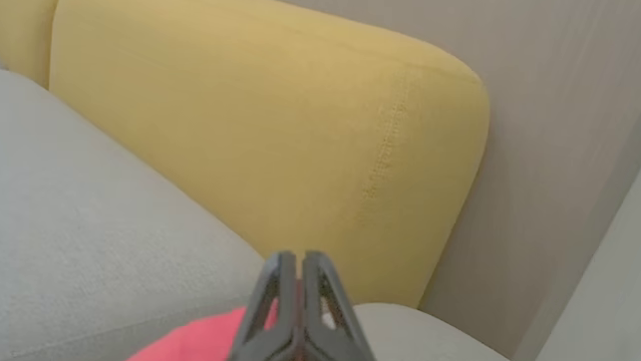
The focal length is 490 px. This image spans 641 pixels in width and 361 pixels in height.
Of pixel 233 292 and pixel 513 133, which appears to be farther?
pixel 513 133

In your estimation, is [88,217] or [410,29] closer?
[88,217]

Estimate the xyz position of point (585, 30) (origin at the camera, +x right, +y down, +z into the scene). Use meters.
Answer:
(0.397, -0.224, 0.768)

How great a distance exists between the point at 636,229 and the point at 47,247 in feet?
3.254

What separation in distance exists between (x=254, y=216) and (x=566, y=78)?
20.83 inches

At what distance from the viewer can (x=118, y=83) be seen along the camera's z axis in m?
1.070

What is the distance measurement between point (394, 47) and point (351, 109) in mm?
107

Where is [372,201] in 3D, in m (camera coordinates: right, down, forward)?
(0.070, 0.031, 0.671)

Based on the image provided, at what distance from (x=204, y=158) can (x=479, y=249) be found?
0.510 m

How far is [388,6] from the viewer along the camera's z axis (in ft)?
3.255

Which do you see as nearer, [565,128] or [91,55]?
[565,128]

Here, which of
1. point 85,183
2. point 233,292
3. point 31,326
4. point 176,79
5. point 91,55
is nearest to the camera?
point 31,326

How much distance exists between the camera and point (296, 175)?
2.363ft

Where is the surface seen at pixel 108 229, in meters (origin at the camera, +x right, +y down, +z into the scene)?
(-0.264, 0.062, 0.592)

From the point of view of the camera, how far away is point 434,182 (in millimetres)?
736

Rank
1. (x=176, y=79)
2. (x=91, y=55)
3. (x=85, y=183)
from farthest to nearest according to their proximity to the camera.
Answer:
(x=91, y=55)
(x=176, y=79)
(x=85, y=183)

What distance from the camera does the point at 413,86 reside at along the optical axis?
0.659 m

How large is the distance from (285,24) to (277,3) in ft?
0.367

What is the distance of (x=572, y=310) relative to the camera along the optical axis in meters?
0.999

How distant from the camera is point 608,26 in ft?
2.460

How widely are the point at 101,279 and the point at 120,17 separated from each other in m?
0.755

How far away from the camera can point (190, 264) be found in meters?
0.595

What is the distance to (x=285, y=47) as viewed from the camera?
764 mm
